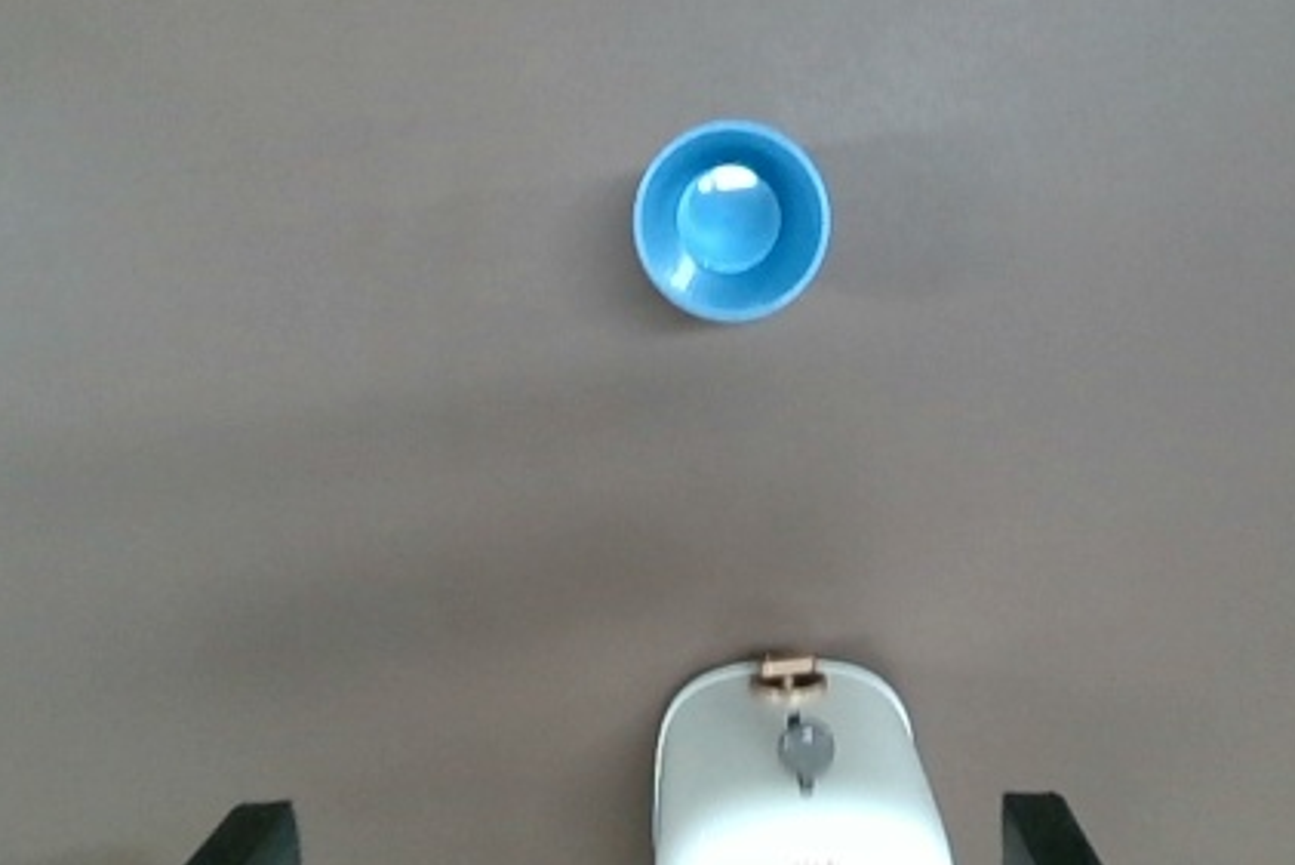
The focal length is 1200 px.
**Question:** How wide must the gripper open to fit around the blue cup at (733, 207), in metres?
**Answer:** 0.088m

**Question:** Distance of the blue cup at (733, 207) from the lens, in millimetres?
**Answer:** 582mm

